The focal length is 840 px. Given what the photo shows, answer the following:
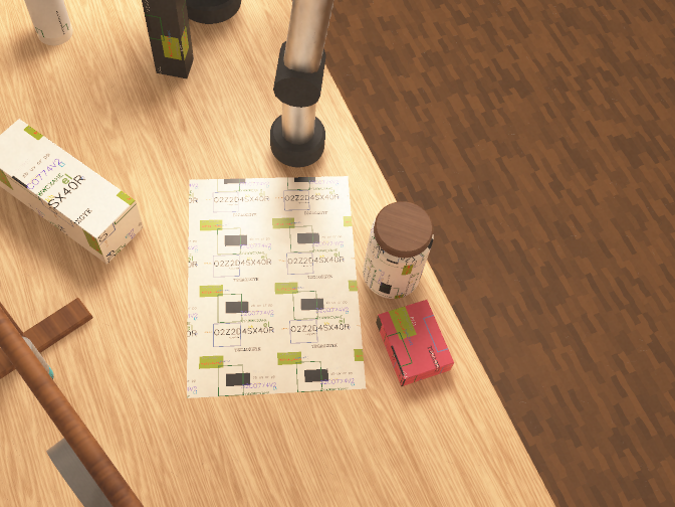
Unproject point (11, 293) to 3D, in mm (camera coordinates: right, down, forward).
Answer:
(-393, 48, 1031)

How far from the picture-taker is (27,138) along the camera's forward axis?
105.0 cm

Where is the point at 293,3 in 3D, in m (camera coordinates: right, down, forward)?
(-0.046, -0.266, 0.901)

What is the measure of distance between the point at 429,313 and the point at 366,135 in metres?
1.039

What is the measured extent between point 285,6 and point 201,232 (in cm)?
39.9

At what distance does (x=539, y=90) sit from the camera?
6.865 feet

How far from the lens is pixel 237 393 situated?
99.1cm

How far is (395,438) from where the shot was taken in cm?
97.8

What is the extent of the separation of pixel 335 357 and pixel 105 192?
1.117 feet

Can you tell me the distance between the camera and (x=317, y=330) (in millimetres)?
1033

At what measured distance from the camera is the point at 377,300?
1056 mm

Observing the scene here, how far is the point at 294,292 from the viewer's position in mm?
1054

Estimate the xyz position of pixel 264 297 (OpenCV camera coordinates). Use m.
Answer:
(-0.090, 0.054, 1.048)

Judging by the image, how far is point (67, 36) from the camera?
3.947 feet

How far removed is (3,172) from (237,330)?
0.340 meters

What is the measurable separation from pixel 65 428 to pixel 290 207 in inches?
24.99

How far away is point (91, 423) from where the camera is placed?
38.03 inches

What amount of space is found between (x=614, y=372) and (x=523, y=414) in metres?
0.225
